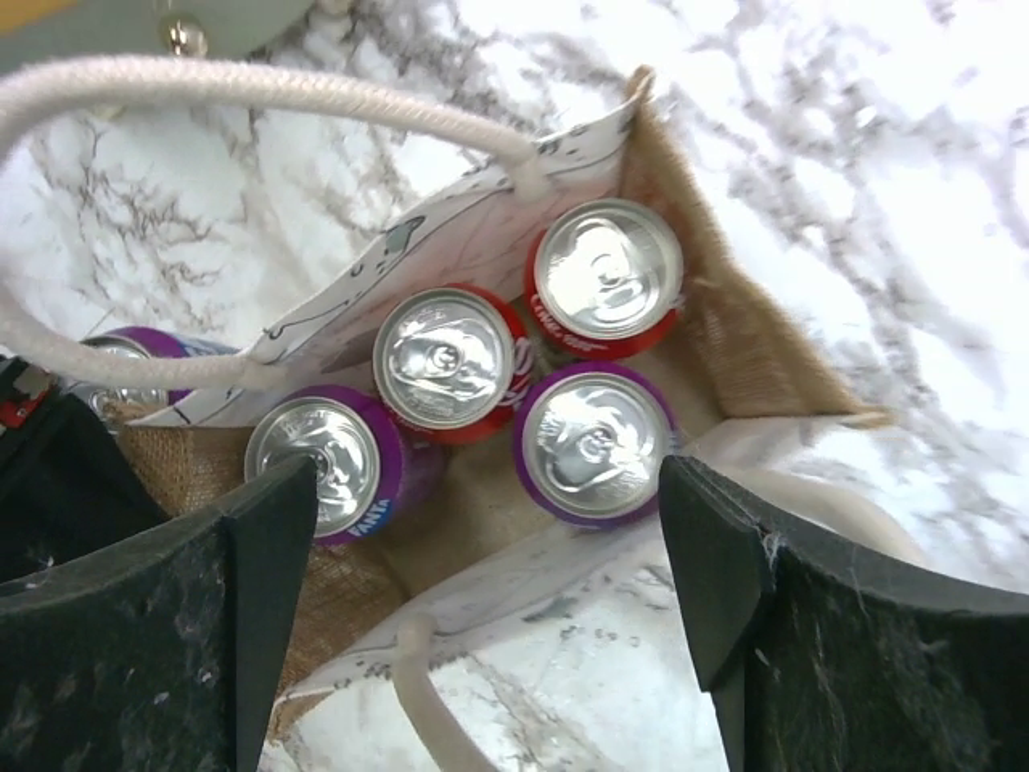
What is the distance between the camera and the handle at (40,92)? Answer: 11.9cm
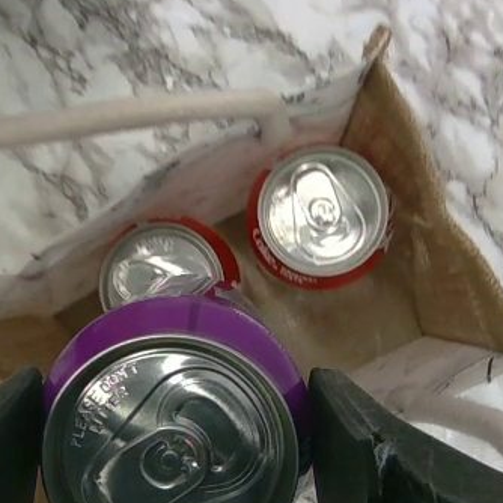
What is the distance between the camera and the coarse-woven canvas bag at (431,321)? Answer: 31.2cm
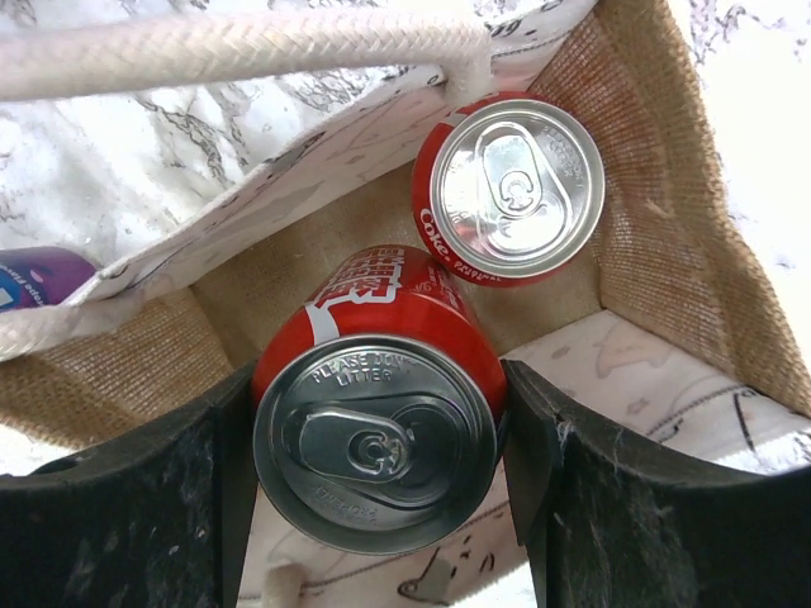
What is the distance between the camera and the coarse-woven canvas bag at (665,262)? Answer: 17.4cm
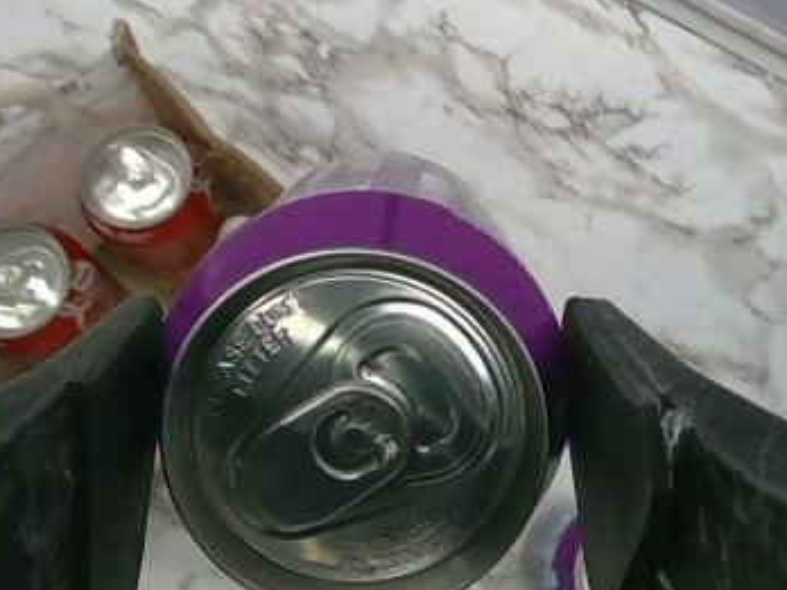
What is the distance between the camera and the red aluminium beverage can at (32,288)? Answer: 40.9cm
